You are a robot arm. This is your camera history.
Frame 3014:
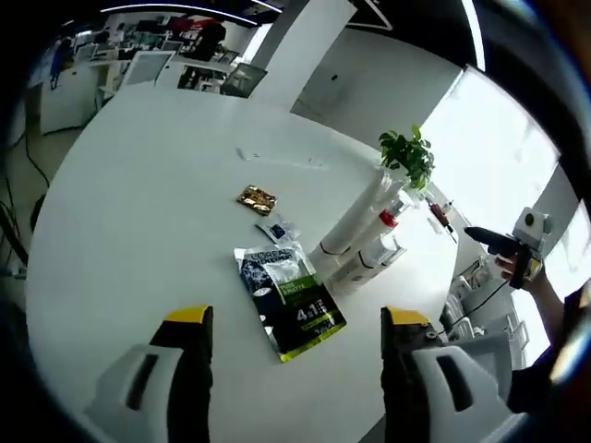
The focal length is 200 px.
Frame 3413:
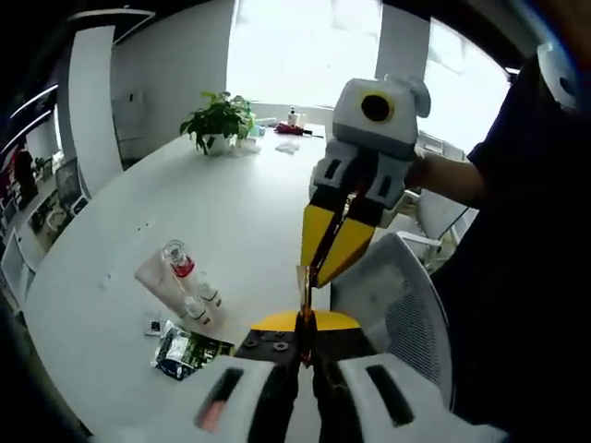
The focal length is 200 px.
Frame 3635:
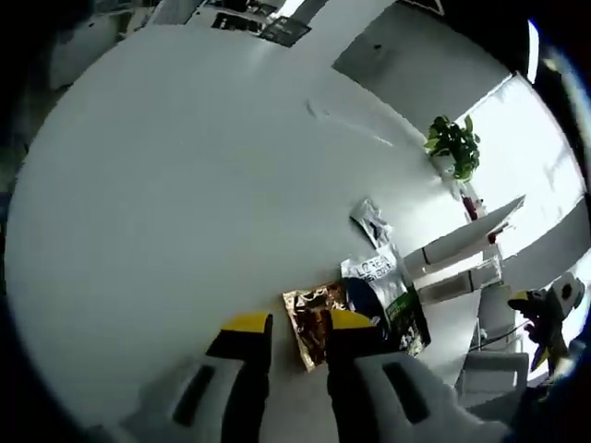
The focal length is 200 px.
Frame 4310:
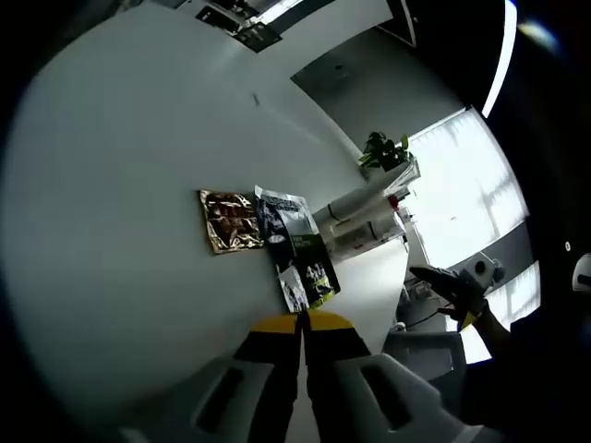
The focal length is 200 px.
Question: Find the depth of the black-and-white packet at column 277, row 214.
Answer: Estimated at 0.239 metres.

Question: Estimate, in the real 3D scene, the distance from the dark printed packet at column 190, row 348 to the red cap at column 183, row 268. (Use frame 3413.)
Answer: Estimated: 0.164 metres.

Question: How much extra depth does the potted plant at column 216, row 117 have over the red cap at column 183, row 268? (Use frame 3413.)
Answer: 0.522 metres more distance.

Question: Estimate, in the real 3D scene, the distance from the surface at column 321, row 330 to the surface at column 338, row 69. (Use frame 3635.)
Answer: Around 3.844 metres, point to point.

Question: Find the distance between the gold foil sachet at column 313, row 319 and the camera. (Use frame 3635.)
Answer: 0.133 metres.

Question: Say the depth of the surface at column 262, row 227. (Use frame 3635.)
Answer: About 0.155 metres.

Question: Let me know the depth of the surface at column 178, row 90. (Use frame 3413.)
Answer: 1.826 metres, roughly.

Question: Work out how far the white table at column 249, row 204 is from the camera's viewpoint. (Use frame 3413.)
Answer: About 0.635 metres.

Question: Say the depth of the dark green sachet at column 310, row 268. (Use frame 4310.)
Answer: 0.241 metres.

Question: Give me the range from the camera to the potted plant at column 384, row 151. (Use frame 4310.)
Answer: Roughly 0.972 metres from the viewpoint.

